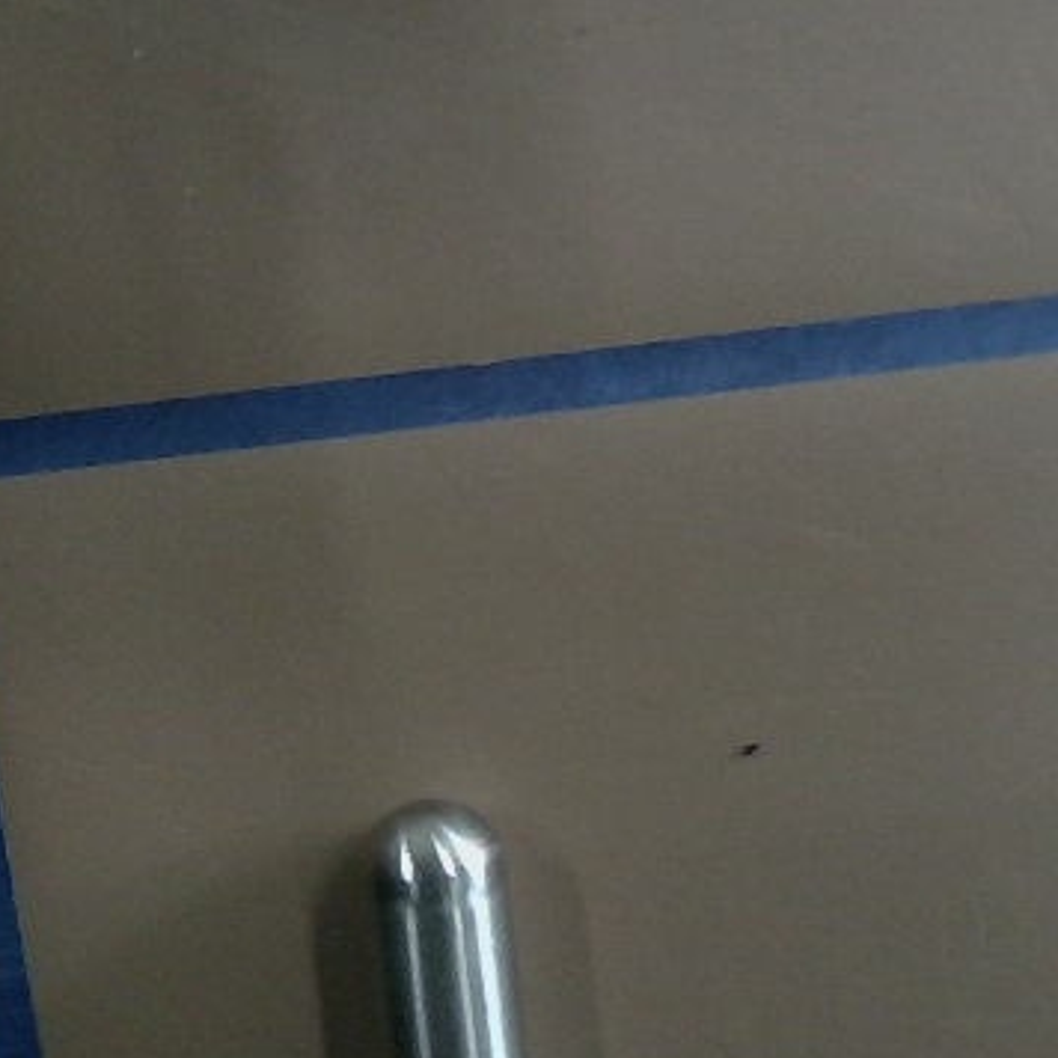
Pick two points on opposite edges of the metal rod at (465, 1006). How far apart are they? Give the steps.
Real span ~ 2.1 cm
Edges: (391, 1015), (515, 1001)
Span in the image = sqrt((515 - 391)**2 + (1015 - 1001)**2) = 125 px
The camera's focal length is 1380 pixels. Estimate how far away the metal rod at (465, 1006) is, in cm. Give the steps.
Distance = focal length * real span / span in the image = 1380 * 2.1 / 125 = 23.2 cm
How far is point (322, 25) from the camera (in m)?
0.229
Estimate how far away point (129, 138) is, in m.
0.232
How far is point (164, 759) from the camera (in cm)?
24.2
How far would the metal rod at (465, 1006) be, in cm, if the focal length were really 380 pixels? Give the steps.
Distance = focal length * real span / span in the image = 380 * 2.1 / 125 = 6.4 cm
